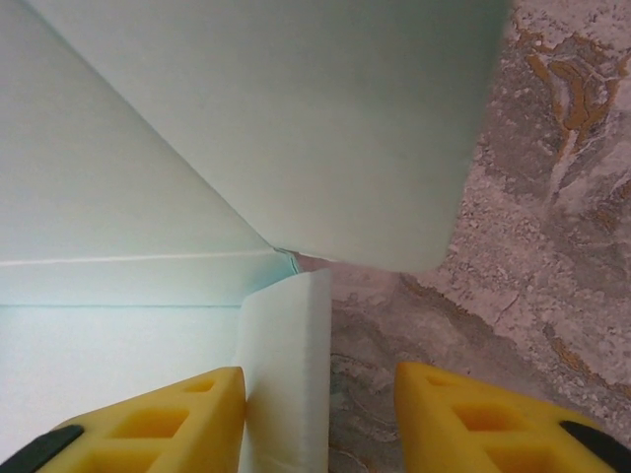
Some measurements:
Operator: Tell me how far into the scene the spot at pixel (374, 310) sits, measured from the camera.
Robot: 4.7 inches
Operator: What's the depth to the spot at pixel (411, 280)?
Robot: 4.6 inches
Operator: I'd like the distance from the camera to the spot at pixel (239, 221).
Robot: 3.5 inches
Operator: Between the spot at pixel (235, 357) and the spot at pixel (586, 290), which is further from where the shot was taken?
Robot: the spot at pixel (235, 357)
